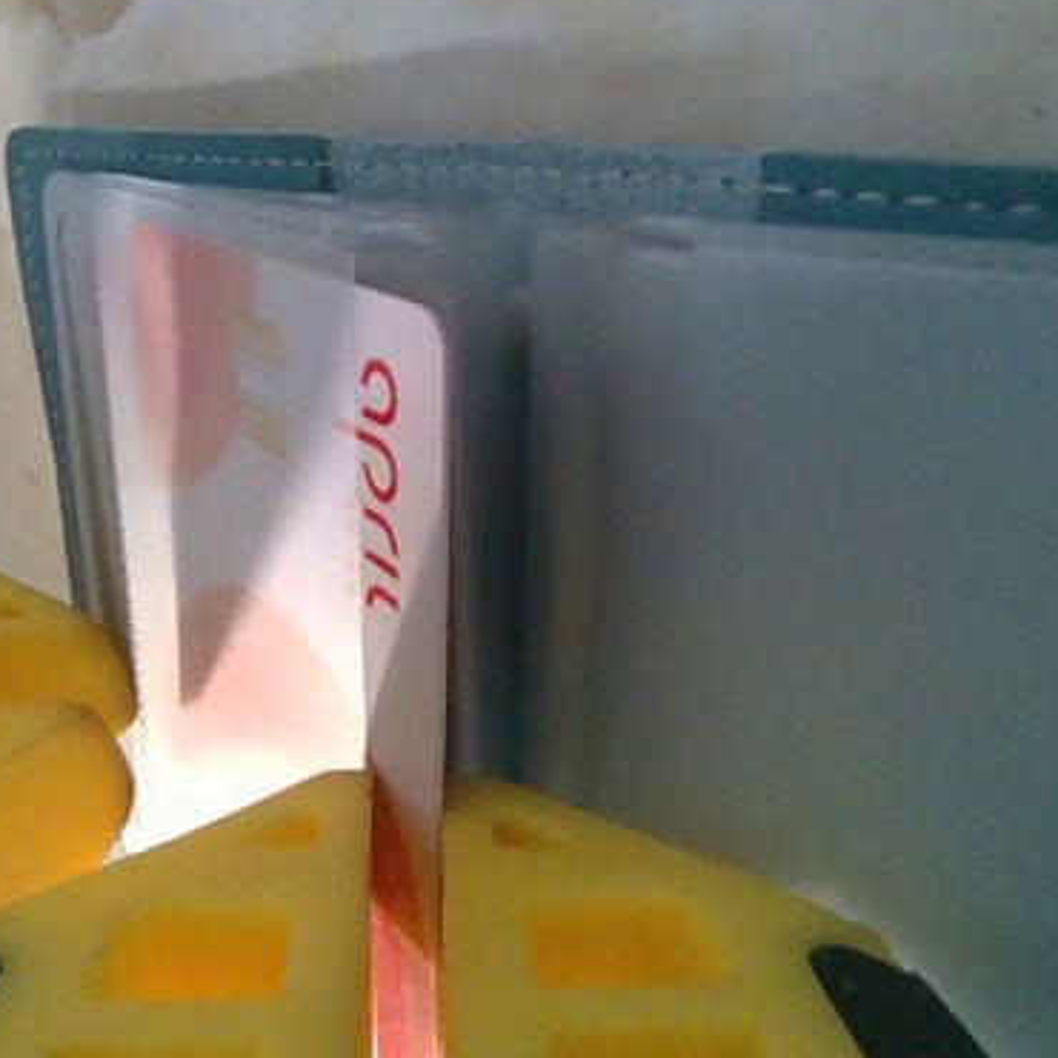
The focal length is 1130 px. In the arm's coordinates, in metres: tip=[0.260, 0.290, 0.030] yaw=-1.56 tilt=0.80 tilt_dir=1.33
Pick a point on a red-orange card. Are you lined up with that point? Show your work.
Red-orange card: at (315, 510)
Spot straight below the gripper: (518, 761)
Offset right in the image ≈ -0.015 m
Offset up in the image ≈ 0.024 m
Image right, in the arm's axes = (cos(yaw), sin(yaw)) = (cos(-1.56), sin(-1.56)) = (0.011, -1.000)
Image up, in the arm's axes = (-sin(yaw), cos(yaw)) = (1.000, 0.011)
Move = offset right × image right + offset up × image up = -0.015 × (0.011, -1.000) + 0.024 × (1.000, 0.011) = (0.024, 0.015) m
Goal = tip + move = (0.260, 0.290) + (0.024, 0.015) = (0.284, 0.305) m
Length of the move = √(0.024² + 0.015²) = 0.028 m
Lined up (within 0.02 m)? 0.028 ≥ 0.02, so no
